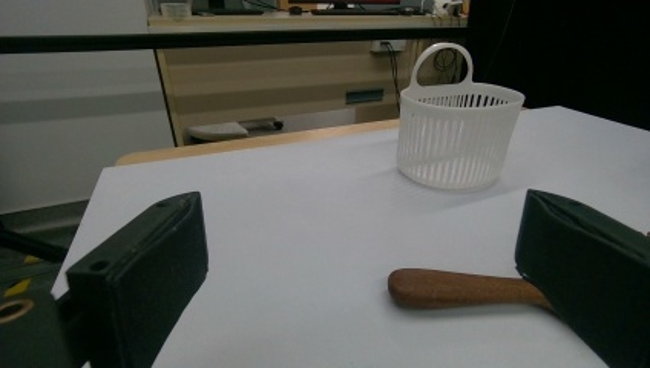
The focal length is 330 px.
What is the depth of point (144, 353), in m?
0.063
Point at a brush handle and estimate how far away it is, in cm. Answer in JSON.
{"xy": [434, 289], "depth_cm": 21.8}
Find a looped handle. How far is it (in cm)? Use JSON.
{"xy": [443, 45], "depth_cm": 38.0}
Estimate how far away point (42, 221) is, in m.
1.299
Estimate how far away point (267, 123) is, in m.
2.246
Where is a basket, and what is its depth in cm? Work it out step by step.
Position in the image: (459, 117)
Opposite edges: (401, 102), (510, 137)
Span in the image = √((510 - 401)² + (137 - 102)²) = 114 px
Actual span ≈ 12.0 cm
Depth = focal length × actual span / span in the image = 330 × 12.0 / 114 = 34.7 cm
